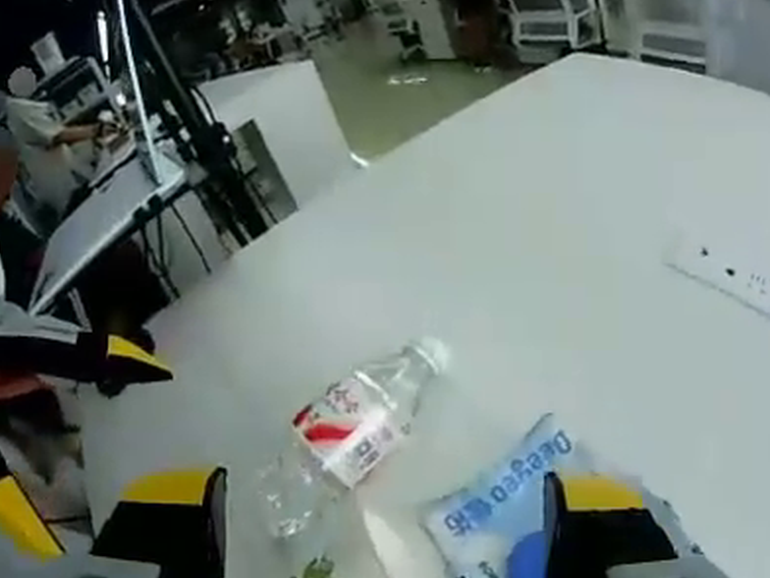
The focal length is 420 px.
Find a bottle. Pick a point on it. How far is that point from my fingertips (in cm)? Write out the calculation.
Where the fingertips would meet: pixel (413, 464), depth ≈ 12.8 cm
Bottle: pixel (356, 423), depth ≈ 24.4 cm
Forward = object depth - fingertip depth = 24.4 - 12.8 = 11.6 cm
Right of the fingertips ≈ -2.5 cm
Down from the fingertips ≈ 2.3 cm
Straight-line distance = sqrt(forward^2 + right^2 + down^2) = sqrt(11.6^2 + (-2.5)^2 + 2.3^2) = 12.1 cm
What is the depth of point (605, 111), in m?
0.533
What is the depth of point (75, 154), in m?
1.990
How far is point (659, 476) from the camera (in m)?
0.197
